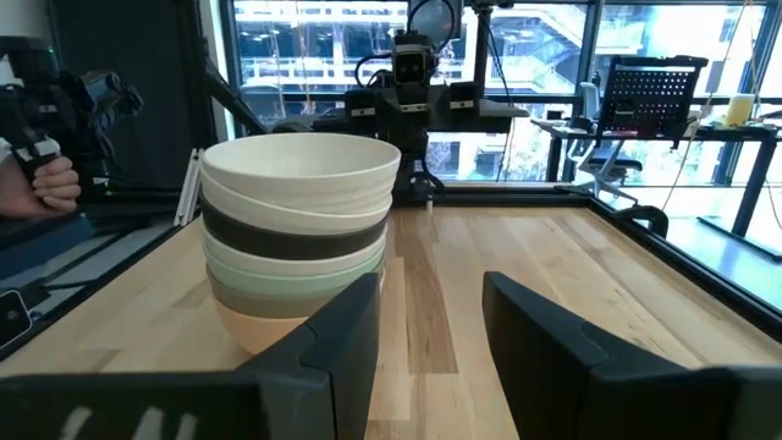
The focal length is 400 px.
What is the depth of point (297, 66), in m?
3.52
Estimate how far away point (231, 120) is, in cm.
78.2
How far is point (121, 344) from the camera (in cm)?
37.8
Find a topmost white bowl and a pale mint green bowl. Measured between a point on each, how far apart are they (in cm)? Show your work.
Topmost white bowl: pixel (299, 165), depth ≈ 35.4 cm
Pale mint green bowl: pixel (253, 282), depth ≈ 28.1 cm
Difference across the image ≈ 9.4 cm
Depth difference = 35.4 − 28.1 = 7.3 cm
Straight-line distance = √(difference across the image² + depth difference²) = √(9.4² + 7.3²) = 11.9 cm
